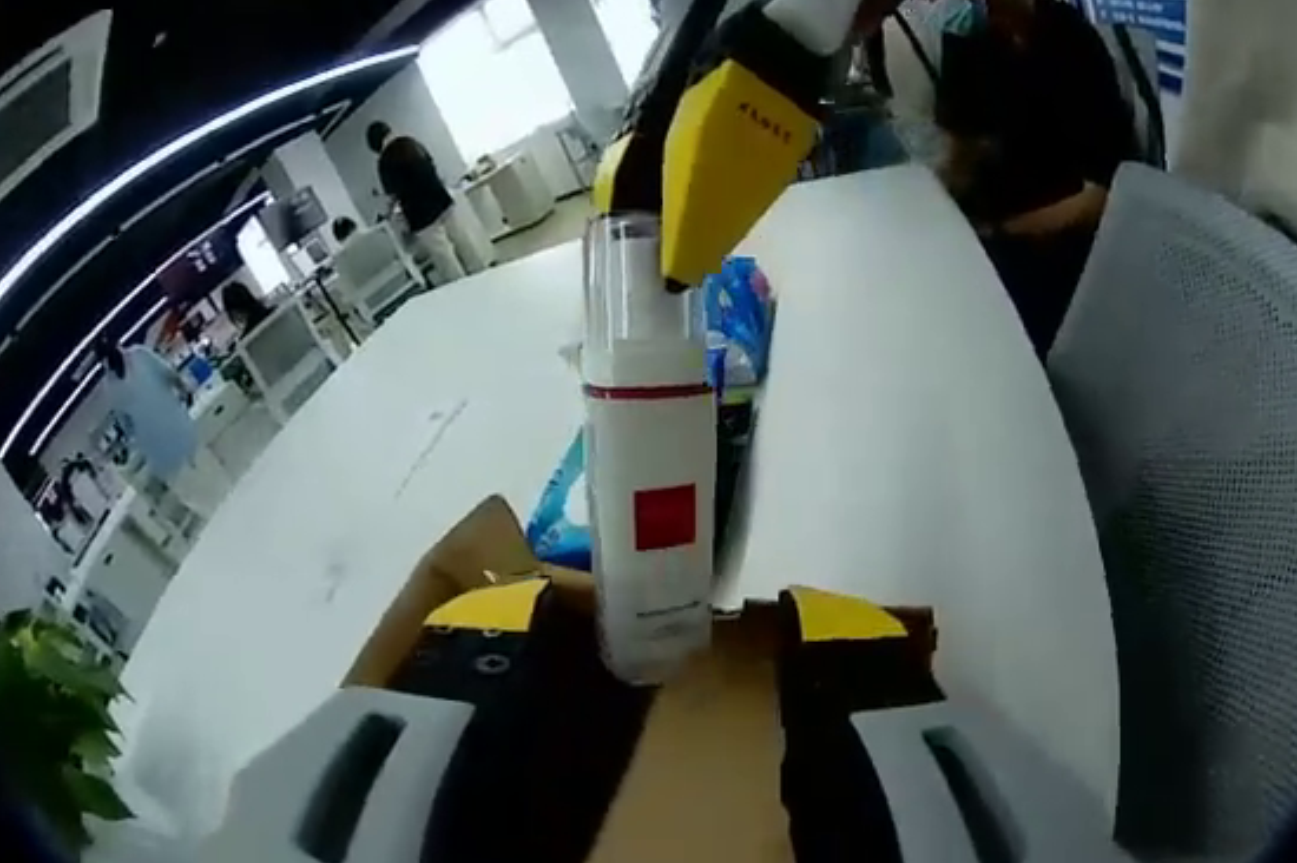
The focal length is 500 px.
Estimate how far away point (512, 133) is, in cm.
444.7
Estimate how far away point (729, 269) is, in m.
0.43
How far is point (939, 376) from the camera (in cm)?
31.2
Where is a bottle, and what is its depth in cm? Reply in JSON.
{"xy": [649, 404], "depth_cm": 10.8}
